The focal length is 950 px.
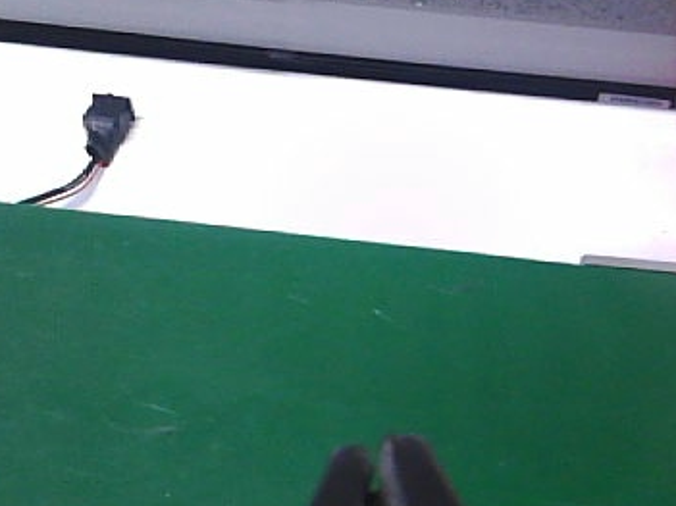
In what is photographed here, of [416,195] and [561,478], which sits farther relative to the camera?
[416,195]

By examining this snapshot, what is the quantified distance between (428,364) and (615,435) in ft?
0.215

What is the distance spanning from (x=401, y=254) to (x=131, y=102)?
22.6cm

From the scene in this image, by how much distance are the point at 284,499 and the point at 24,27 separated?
0.367 metres

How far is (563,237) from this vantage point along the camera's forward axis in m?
0.453

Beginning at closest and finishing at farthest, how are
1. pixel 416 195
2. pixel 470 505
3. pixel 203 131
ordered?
pixel 470 505
pixel 416 195
pixel 203 131

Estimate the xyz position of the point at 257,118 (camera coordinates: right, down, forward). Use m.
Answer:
(-0.043, -0.072, 0.509)

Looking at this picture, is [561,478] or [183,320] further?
[183,320]

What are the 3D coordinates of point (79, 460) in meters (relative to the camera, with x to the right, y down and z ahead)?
(-0.082, 0.066, 0.305)

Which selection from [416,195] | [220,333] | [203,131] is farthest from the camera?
[203,131]

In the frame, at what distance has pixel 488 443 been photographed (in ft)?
1.004

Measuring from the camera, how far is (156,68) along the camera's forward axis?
53.6cm

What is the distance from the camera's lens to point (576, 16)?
466mm

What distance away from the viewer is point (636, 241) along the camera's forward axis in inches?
17.75

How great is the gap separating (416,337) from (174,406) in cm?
8.6

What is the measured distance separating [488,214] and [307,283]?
5.78 inches

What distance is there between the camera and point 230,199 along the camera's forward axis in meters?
0.472

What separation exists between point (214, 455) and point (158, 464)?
0.69 inches

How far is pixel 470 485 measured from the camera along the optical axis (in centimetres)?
29.7

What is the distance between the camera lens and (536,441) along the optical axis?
306mm

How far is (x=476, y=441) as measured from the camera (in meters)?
0.307

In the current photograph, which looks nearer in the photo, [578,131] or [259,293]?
[259,293]

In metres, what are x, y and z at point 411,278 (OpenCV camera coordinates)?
(0.027, 0.009, 0.348)
